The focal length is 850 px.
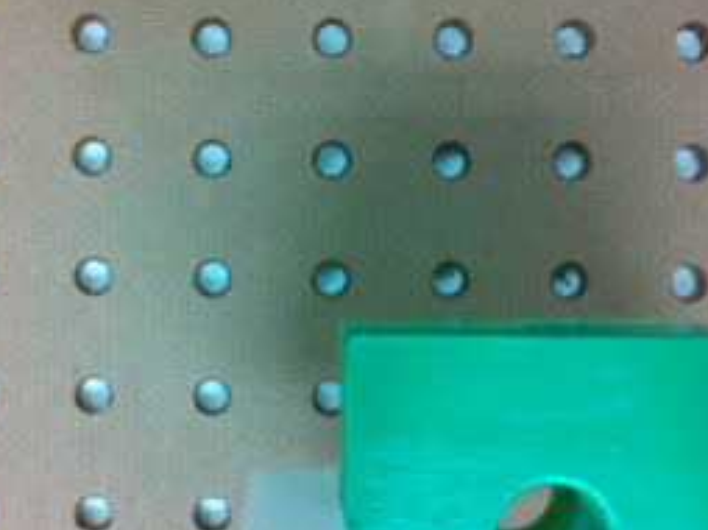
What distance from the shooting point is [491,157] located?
0.18m

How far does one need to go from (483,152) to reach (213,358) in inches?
2.76

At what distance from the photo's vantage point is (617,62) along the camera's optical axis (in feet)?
0.59

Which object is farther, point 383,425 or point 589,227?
point 589,227

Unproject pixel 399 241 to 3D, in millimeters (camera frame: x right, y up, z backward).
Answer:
(9, 5, -177)

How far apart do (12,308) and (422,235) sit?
0.09 m

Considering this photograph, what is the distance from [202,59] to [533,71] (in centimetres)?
6.8

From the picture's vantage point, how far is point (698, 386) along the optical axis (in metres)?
0.12

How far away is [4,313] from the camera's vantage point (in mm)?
173

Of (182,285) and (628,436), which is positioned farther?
(182,285)

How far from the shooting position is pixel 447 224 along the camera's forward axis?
0.18 metres

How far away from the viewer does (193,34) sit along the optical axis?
0.17 metres

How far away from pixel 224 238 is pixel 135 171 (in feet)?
0.07

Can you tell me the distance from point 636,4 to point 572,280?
0.06 m

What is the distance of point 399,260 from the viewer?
0.18 metres

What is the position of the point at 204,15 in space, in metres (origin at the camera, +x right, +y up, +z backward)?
(-0.030, 0.051, -0.173)

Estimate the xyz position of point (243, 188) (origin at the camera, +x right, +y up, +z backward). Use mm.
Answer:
(-23, 16, -175)

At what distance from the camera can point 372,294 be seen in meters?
0.18

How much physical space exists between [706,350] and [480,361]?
0.03 metres

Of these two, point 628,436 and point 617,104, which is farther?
point 617,104

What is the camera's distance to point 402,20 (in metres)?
0.18
